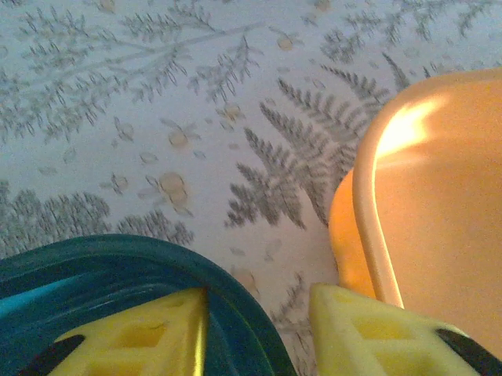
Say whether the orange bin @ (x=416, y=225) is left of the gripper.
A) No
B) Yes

A) No

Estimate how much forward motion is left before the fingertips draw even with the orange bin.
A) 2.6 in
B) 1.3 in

A) 2.6 in

